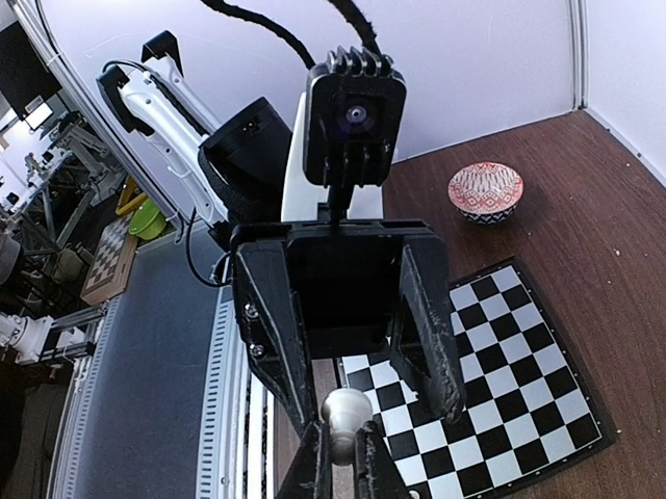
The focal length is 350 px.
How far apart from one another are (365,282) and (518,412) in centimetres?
28.9

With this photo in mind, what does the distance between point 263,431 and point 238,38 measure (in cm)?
63.9

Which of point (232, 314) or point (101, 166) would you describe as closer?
point (232, 314)

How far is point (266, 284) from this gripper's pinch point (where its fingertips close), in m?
0.060

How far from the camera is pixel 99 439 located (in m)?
0.493

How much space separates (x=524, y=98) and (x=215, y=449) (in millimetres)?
877

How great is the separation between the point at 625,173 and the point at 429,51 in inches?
16.82

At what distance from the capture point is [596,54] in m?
0.514

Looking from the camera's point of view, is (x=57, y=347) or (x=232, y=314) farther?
(x=57, y=347)

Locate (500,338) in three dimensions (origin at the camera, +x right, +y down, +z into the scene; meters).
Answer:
(0.193, 0.109, 0.383)

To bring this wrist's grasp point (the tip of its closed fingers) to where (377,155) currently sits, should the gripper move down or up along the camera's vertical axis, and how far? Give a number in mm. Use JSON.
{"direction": "up", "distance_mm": 91}

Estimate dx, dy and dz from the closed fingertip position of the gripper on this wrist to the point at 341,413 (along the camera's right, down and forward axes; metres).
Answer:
(-0.001, -0.007, 0.002)

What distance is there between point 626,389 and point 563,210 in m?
0.292

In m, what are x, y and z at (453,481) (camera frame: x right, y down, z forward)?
(0.119, 0.245, 0.299)

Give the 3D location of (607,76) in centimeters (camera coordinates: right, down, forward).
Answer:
(54.5, -34.6, 51.3)

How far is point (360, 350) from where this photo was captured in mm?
177

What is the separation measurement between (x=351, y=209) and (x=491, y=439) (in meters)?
0.307

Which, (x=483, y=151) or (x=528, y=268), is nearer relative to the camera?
(x=528, y=268)

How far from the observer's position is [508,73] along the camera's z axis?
61.5 cm

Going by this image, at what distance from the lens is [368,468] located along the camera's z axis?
0.067 meters

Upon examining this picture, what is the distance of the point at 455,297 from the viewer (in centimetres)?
44.3

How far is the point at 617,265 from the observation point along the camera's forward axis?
38.5 cm

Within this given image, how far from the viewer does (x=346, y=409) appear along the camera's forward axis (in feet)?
0.310

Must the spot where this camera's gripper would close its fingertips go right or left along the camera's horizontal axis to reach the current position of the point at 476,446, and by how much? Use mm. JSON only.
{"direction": "right", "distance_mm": 144}

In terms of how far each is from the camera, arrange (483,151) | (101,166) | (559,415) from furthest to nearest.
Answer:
(101,166) > (483,151) > (559,415)

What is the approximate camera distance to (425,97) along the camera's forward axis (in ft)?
2.138

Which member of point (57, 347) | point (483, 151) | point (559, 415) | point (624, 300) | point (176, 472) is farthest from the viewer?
point (57, 347)
